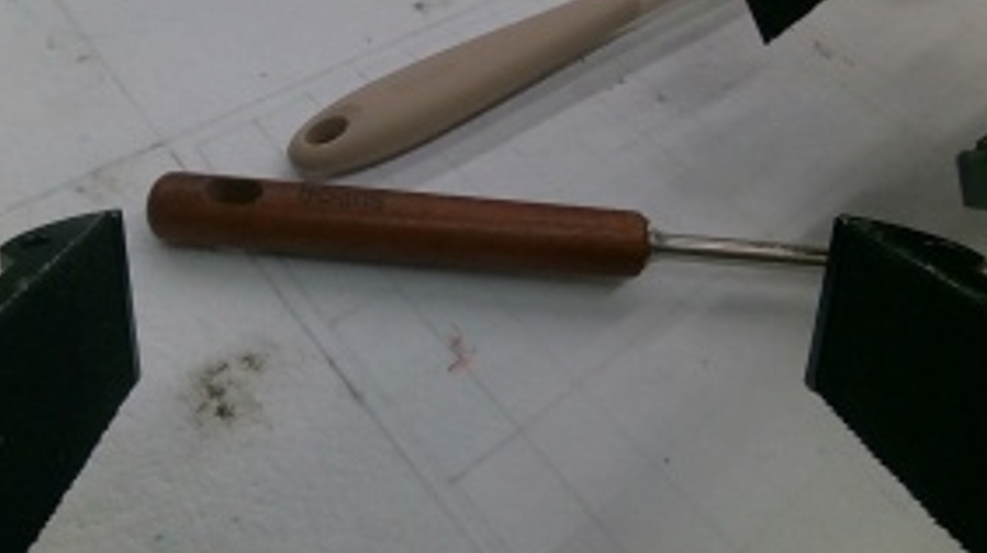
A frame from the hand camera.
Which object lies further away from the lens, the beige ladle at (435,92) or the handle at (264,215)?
The beige ladle is the more distant one.

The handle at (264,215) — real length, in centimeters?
Somewhere around 12.6 cm.

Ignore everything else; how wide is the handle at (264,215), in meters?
Best guess: 0.018 m.

